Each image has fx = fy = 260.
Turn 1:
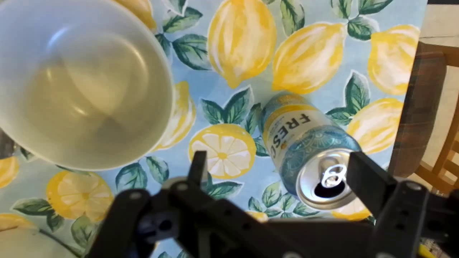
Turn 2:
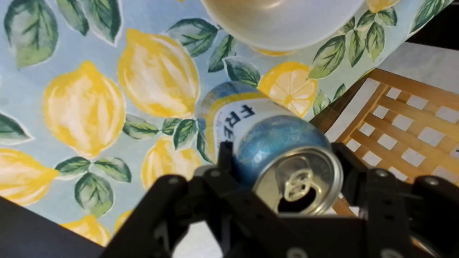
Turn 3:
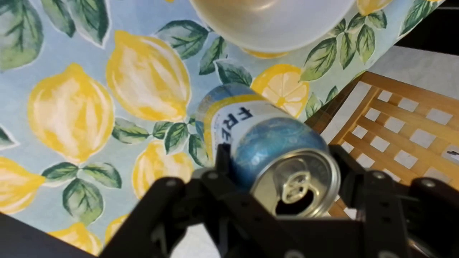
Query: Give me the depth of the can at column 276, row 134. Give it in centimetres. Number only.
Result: 14.4
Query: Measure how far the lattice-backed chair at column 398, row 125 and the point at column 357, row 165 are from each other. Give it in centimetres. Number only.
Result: 56.6
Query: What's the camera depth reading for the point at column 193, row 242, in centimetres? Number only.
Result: 40.2
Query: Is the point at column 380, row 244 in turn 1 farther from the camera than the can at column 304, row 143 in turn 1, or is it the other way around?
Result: can at column 304, row 143 in turn 1
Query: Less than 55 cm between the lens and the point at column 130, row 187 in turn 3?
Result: Yes
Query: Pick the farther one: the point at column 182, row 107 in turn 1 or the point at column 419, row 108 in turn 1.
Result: point at column 419, row 108 in turn 1
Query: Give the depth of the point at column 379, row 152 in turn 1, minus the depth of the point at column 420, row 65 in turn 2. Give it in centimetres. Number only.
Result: -92.2
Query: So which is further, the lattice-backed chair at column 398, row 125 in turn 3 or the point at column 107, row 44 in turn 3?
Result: lattice-backed chair at column 398, row 125 in turn 3
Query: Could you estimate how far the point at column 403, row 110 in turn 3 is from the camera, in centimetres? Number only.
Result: 59.8
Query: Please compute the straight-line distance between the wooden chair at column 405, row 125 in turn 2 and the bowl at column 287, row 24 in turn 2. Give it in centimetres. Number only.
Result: 52.4
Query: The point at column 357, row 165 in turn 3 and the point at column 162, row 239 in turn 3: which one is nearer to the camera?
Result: point at column 162, row 239 in turn 3
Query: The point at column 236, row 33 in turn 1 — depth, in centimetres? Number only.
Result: 26.0
